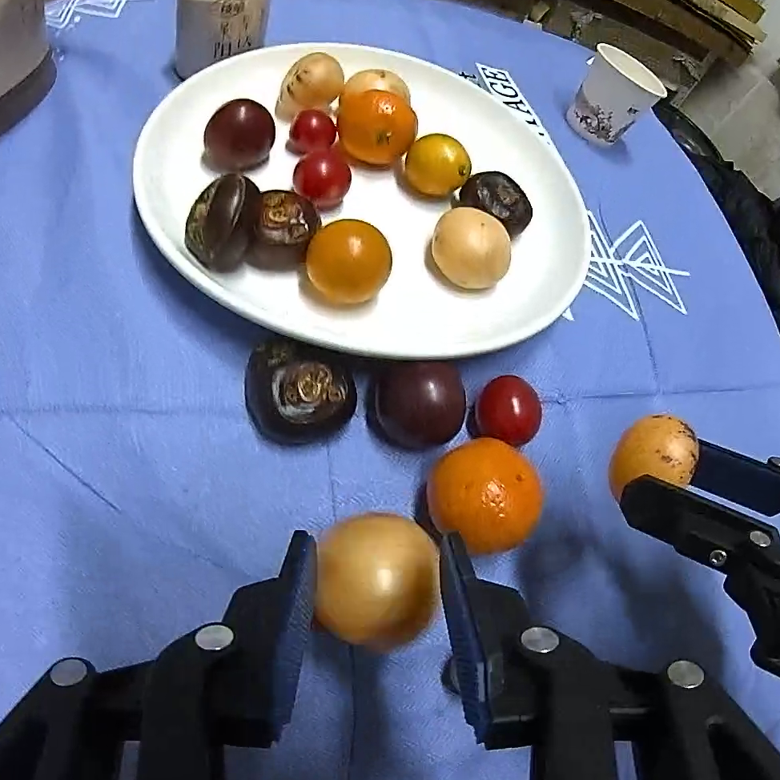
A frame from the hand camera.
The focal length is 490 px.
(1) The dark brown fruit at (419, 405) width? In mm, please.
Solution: 38 mm
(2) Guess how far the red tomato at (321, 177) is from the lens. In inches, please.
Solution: 8.9 in
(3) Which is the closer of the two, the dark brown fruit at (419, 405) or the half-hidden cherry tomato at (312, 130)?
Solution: the dark brown fruit
